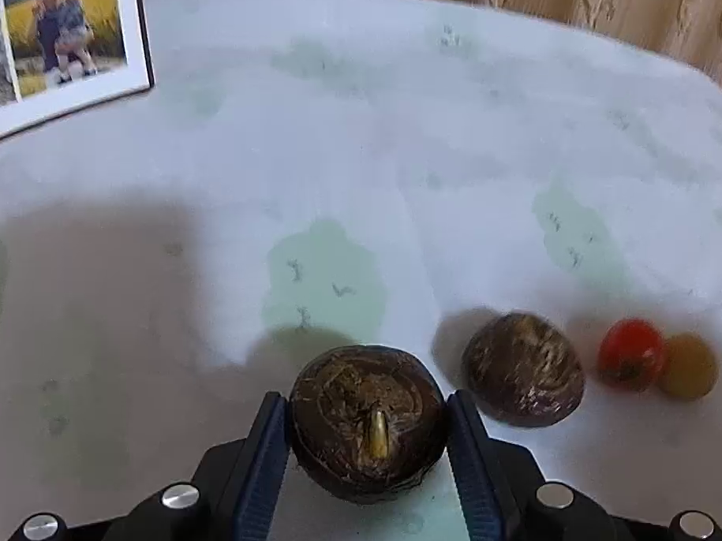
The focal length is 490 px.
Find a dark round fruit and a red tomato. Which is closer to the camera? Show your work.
Dark round fruit: at (365, 458), depth ≈ 10.1 cm
Red tomato: at (633, 348), depth ≈ 14.8 cm
Comparison: 10.1 < 14.8
Closer: dark round fruit
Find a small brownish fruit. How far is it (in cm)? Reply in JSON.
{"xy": [690, 373], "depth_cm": 14.5}
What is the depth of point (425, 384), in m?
0.113
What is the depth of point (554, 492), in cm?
7.6
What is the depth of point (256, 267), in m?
0.175
